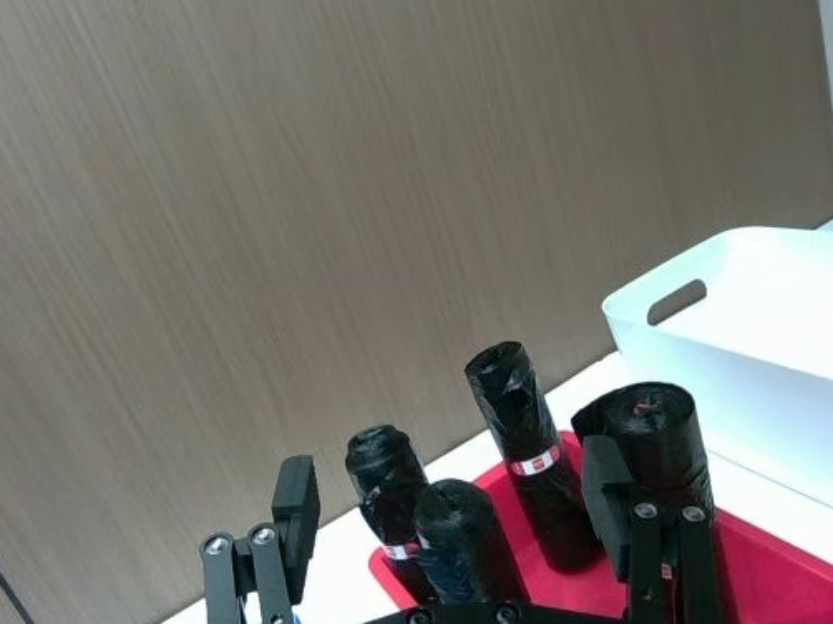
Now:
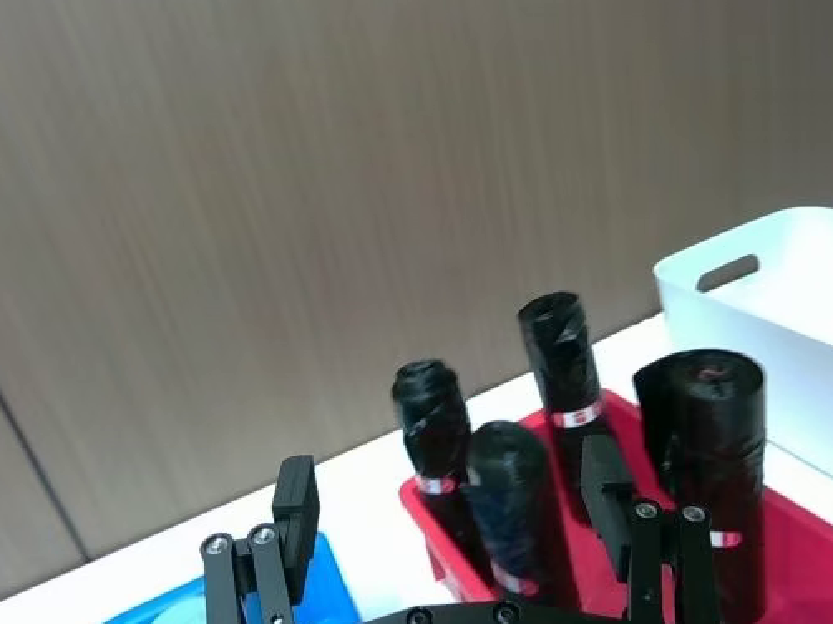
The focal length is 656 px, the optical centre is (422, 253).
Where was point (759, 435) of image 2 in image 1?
[699, 463]
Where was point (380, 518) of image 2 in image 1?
[361, 591]
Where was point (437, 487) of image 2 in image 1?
[402, 552]
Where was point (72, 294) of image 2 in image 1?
[27, 402]
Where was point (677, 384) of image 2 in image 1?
[614, 421]
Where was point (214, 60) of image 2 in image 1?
[149, 158]
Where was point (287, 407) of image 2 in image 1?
[258, 488]
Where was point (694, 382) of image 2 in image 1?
[629, 418]
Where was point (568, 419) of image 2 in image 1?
[527, 466]
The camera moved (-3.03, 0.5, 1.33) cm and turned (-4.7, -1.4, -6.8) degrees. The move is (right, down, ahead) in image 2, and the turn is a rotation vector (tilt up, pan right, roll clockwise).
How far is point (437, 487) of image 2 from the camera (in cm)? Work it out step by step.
Match in image 1: (402, 552)
Lens distortion: small
Without the rotation = (402, 552) rotated by (4.7, 1.4, 6.8) degrees = (387, 486)
Disparity in x = 387 - 437 = -50 px
Pixels from centre = 387 - 422 = -35 px
Depth = (focal length * move right - pixels from centre * move ahead) / disparity = (656 * (-3.03) - (-35) * 1.33) / (-50) = (-1987.68 - (-46.55)) / (-50) = -1941.13 / (-50) = 38.8 cm
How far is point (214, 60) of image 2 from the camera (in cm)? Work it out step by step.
Match in image 1: (149, 158)
Lens distortion: small
Without the rotation = (149, 158) rotated by (4.7, 1.4, 6.8) degrees = (179, 72)
Disparity in x = 179 - 214 = -35 px
Pixels from centre = 179 - 422 = -243 px
Depth = (focal length * move right - pixels from centre * move ahead) / disparity = (656 * (-3.03) - (-243) * 1.33) / (-35) = (-1987.68 - (-323.19)) / (-35) = -1664.49 / (-35) = 47.6 cm
